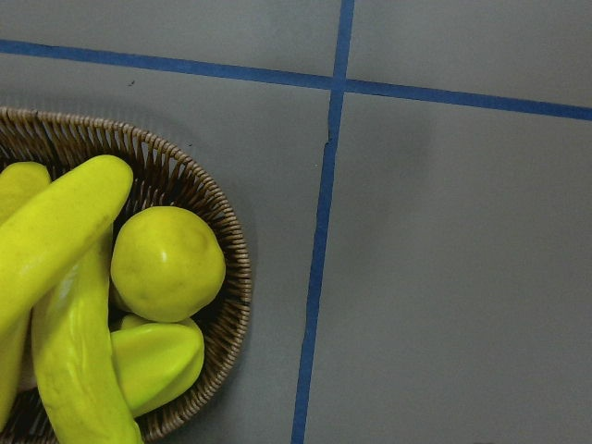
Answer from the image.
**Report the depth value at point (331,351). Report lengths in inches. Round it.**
13 inches

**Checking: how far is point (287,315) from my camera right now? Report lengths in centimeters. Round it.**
34 centimeters

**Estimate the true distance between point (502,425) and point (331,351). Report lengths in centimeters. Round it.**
15 centimeters

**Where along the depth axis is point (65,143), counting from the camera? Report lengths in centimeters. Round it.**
30 centimeters

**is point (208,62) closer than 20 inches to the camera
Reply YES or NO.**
YES

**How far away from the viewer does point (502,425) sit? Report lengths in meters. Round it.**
0.35 meters

